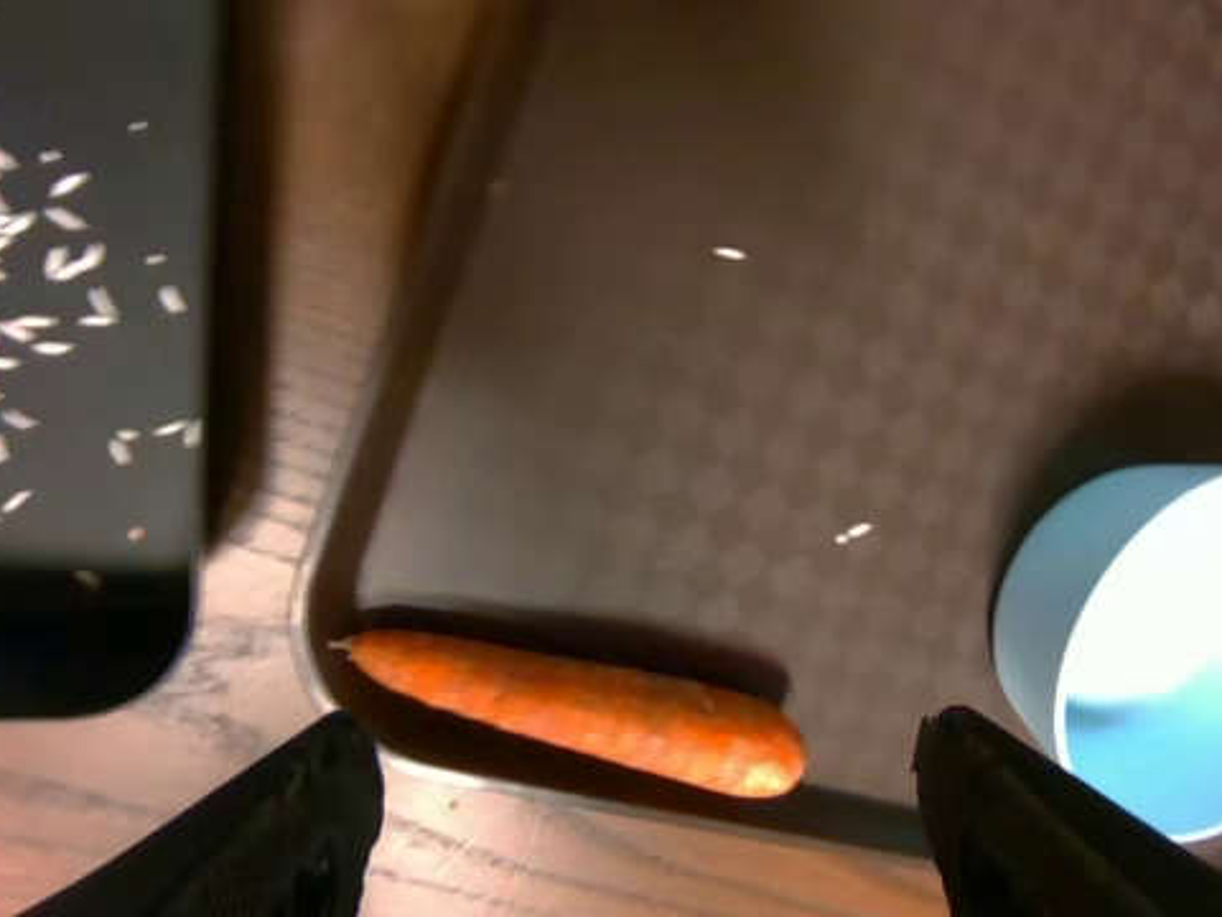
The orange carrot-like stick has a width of 22 mm.
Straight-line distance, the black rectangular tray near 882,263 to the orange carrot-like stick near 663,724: 142 mm.
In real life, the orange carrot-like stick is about 130 mm long.
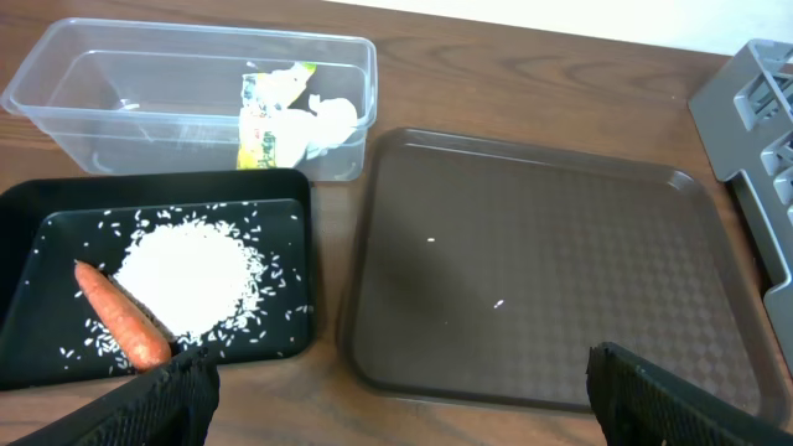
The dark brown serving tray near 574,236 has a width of 409 mm.
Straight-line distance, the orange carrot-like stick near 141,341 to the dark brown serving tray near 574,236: 421 mm.
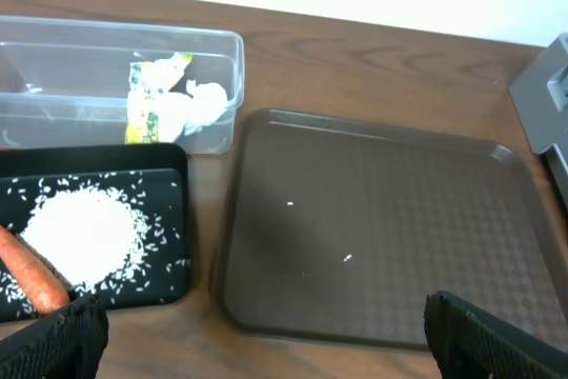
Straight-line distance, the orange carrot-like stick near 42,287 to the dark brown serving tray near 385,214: 378 mm.
